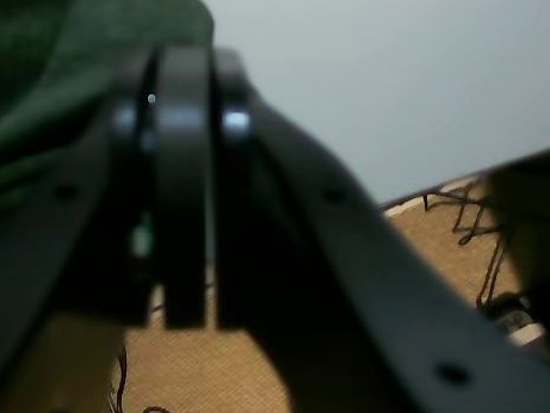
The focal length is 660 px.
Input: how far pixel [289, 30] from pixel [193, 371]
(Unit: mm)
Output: 768 mm.
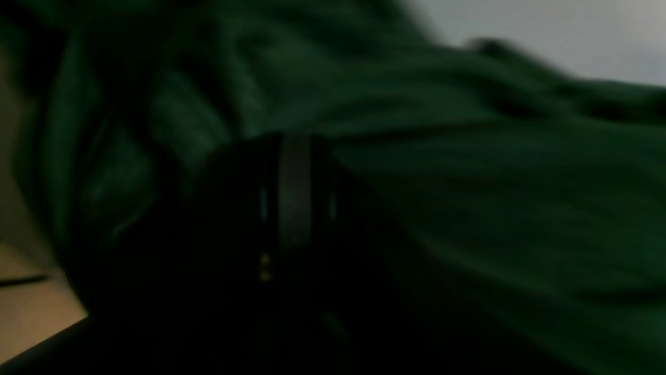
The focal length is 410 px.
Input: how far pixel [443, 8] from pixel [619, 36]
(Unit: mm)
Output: 66 mm.
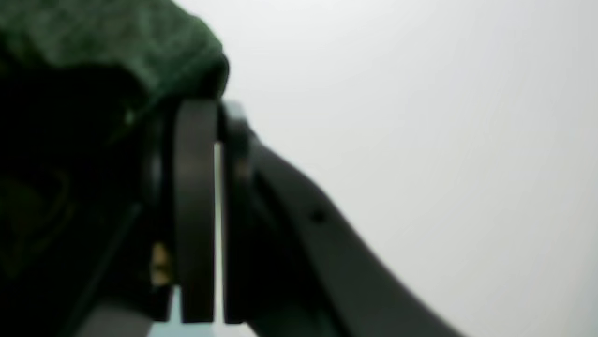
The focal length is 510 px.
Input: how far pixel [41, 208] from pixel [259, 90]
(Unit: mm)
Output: 69 mm.
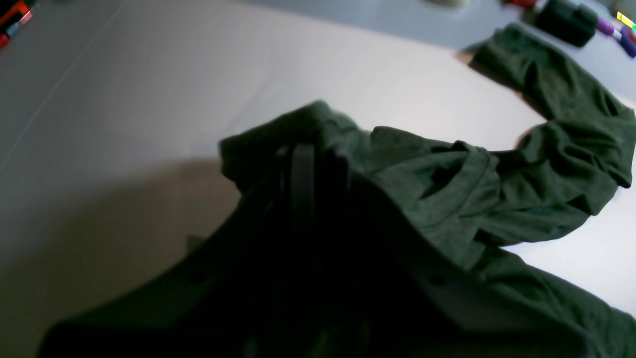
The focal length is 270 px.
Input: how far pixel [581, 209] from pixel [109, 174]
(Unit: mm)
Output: 438 mm.
